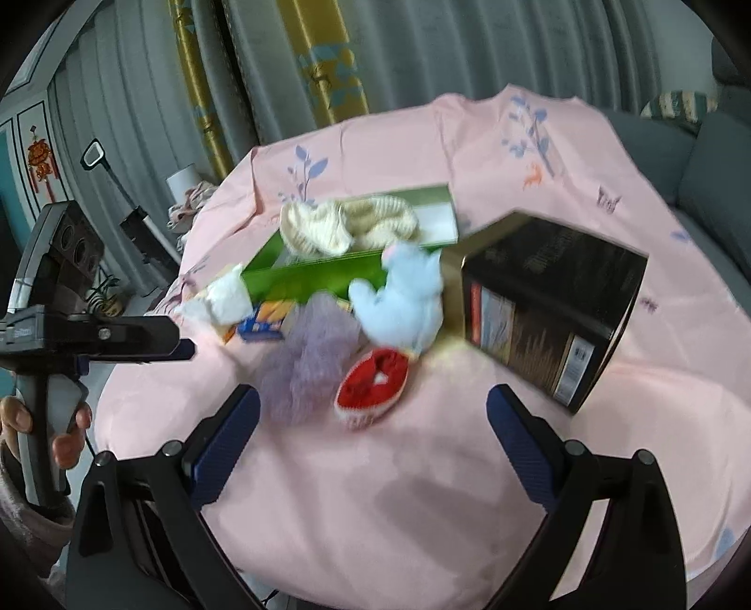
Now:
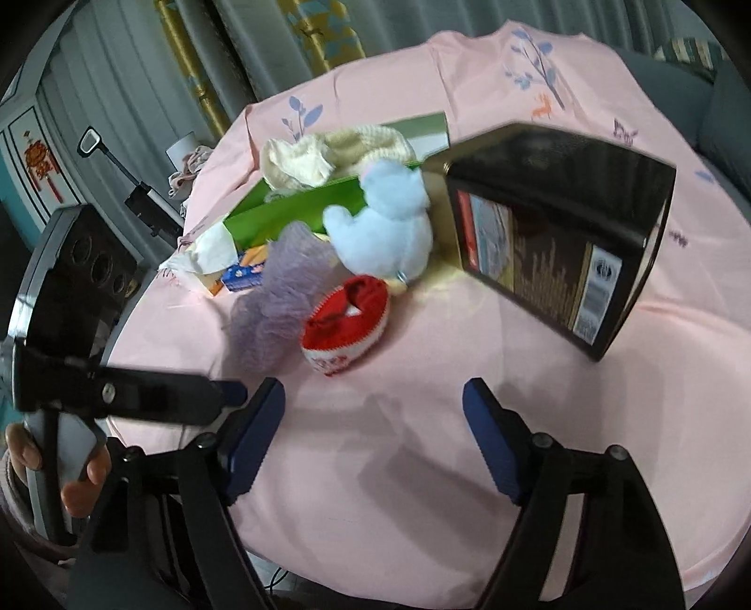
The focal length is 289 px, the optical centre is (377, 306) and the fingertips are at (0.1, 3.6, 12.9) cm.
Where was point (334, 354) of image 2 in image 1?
[365, 413]
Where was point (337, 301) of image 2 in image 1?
[367, 370]
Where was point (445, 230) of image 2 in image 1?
[453, 309]
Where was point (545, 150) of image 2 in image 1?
[542, 251]
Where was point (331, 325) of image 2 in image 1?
[363, 390]
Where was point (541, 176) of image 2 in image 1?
[539, 278]
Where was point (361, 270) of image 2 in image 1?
[384, 342]
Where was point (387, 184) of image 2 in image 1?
[409, 268]
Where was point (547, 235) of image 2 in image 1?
[540, 324]
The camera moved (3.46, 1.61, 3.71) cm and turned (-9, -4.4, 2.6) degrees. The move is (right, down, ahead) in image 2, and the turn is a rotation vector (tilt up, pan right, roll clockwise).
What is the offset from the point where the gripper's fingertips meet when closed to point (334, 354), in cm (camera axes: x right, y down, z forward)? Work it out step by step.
In image 1: (365, 413)
Lens distortion: small
Corrected for the turn = (365, 413) rotated by (9, 4.4, -2.6) degrees = (391, 364)
Shift in x = 391 - 334 = 57 px
Pixels from centre = 391 - 377 = 14 px
Depth = (focal length × move right - pixels from centre × move ahead) / shift = (289 × 3.46 - 14 × 3.71) / 57 = (999.94 - 51.94) / 57 = 948 / 57 = 16.6 cm
Right of the camera = (x - centre x) × depth / focal length = (334 - 377) × 16.6 / 289 = -2.5 cm
Down from the camera = (y - centre y) × depth / focal length = (354 - 306) × 16.6 / 289 = 2.8 cm
Offset = (right, down, depth) - fingertips = (-2.5, 2.8, 16.6) - (0.1, 3.6, 12.9) = (-2.6, -0.8, 3.7) cm
If I closed now, would that point be between the fingertips? no
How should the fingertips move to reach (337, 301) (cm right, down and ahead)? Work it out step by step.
In image 1: (367, 370)
Lens distortion: small
Corrected for the turn = (367, 370) rotated by (9, 4.4, -2.6) degrees = (391, 324)
Shift in x = 391 - 337 = 54 px
Pixels from centre = 391 - 377 = 14 px
Depth = (focal length × move right - pixels from centre × move ahead) / shift = (289 × 3.46 - 14 × 3.71) / 54 = (999.94 - 51.94) / 54 = 948 / 54 = 17.6 cm
Right of the camera = (x - centre x) × depth / focal length = (337 - 377) × 17.6 / 289 = -2.4 cm
Down from the camera = (y - centre y) × depth / focal length = (301 - 306) × 17.6 / 289 = -0.3 cm
Offset = (right, down, depth) - fingertips = (-2.4, -0.3, 17.6) - (0.1, 3.6, 12.9) = (-2.5, -3.9, 4.7) cm
If I closed now, would that point be between the fingertips? no
